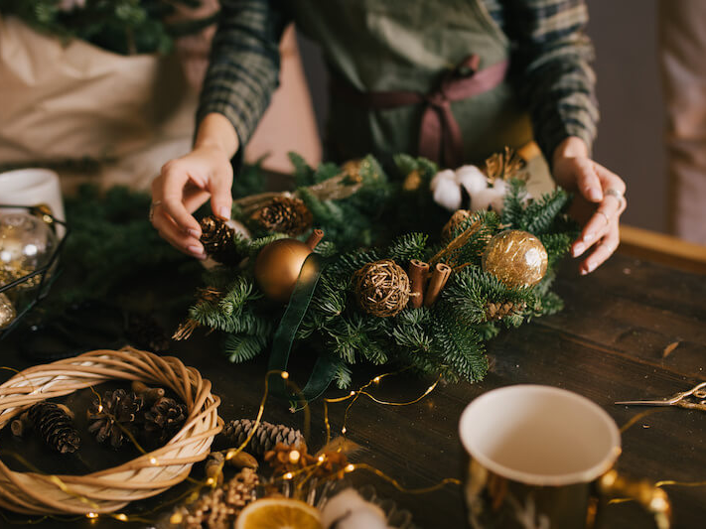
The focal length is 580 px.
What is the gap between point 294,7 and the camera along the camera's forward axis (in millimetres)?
1137

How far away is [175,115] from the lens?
4.06ft

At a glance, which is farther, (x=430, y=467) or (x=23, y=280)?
(x=23, y=280)

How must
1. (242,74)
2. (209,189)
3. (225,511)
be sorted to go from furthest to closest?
(242,74) > (209,189) > (225,511)

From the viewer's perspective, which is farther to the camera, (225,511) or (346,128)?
(346,128)

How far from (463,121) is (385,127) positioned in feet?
0.51

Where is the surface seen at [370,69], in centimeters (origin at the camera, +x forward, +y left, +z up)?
(111, -3, 37)

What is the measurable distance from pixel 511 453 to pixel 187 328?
0.39 m

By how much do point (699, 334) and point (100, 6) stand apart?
1.11 metres

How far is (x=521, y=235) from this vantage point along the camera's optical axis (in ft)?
2.04

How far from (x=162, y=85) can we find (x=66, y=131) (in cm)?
21

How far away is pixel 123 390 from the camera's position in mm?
622

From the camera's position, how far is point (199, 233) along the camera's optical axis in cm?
67

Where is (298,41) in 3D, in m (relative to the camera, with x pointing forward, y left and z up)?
(2.20, 0.21, 0.85)

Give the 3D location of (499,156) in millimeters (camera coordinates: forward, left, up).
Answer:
(799, -204, 150)

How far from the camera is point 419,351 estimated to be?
0.61 meters

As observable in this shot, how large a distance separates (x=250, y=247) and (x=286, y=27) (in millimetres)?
704

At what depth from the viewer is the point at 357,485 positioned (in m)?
0.51

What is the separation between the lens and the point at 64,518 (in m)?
0.49

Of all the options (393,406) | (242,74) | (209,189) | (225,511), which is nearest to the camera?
(225,511)

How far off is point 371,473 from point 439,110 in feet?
2.42

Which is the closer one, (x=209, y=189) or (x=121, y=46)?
(x=209, y=189)

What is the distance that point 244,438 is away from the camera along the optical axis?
556 mm
